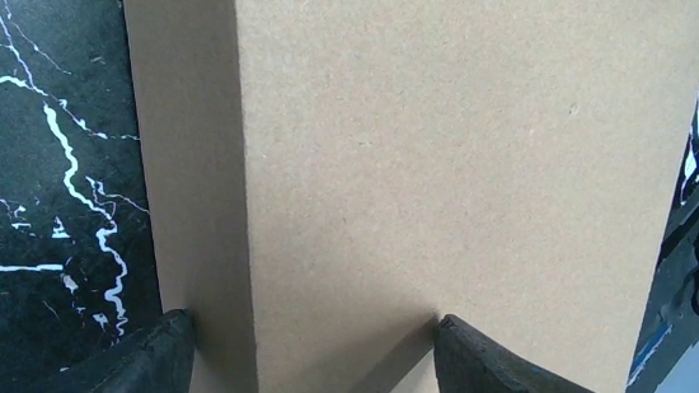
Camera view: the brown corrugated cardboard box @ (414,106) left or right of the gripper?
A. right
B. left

A

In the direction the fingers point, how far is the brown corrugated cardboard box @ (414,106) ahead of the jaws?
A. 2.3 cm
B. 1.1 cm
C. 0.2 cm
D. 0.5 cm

A

